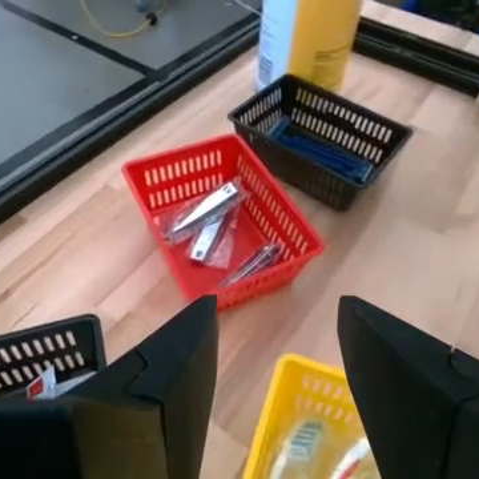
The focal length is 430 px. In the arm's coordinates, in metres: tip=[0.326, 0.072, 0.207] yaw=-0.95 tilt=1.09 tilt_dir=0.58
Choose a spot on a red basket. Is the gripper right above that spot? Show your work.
Red basket: at (218, 226)
Where the gripper would land: below the image
Offset right in the image ≈ -0.016 m
Offset up in the image ≈ 0.212 m
Image right, in the arm's axes = (cos(yaw), sin(yaw)) = (cos(-0.95), sin(-0.95)) = (0.582, -0.813)
Image up, in the arm's axes = (-sin(yaw), cos(yaw)) = (0.813, 0.582)
Move = offset right · image right + offset up · image up = -0.016 · (0.582, -0.813) + 0.212 · (0.813, 0.582) = (0.163, 0.136) m
Goal = tip + move = (0.326, 0.072) + (0.163, 0.136) = (0.489, 0.208) m
Length of the move = √(0.163² + 0.136²) = 0.212 m
Lined up (within 0.02 m)? 0.212 ≥ 0.02, so no
